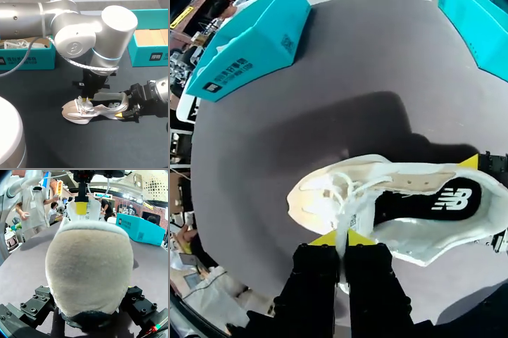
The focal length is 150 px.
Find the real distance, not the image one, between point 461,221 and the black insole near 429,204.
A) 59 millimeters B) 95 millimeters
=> A
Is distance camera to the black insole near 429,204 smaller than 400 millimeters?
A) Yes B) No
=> A
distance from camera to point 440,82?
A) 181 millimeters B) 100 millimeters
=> A
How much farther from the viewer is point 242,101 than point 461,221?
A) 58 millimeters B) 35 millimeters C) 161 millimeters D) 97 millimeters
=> C
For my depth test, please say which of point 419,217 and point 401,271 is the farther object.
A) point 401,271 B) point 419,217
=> A
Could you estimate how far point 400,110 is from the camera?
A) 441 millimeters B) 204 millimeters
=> B
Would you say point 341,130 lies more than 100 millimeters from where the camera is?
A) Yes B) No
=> A
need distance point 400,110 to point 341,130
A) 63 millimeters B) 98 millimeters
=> B
